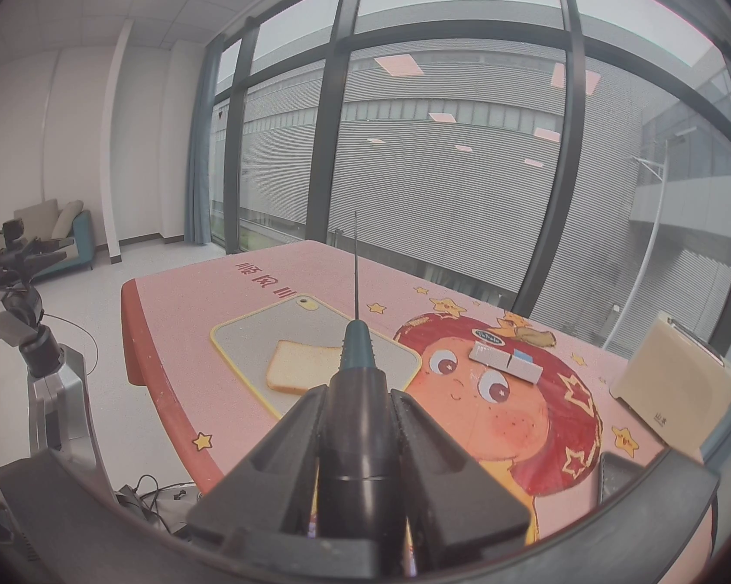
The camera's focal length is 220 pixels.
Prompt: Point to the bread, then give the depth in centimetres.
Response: <301, 366>, 26.2 cm

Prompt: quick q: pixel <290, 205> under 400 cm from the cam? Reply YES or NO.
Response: YES

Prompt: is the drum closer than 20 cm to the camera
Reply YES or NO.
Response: no drum visible

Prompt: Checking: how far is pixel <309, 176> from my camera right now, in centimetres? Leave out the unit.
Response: 159.6

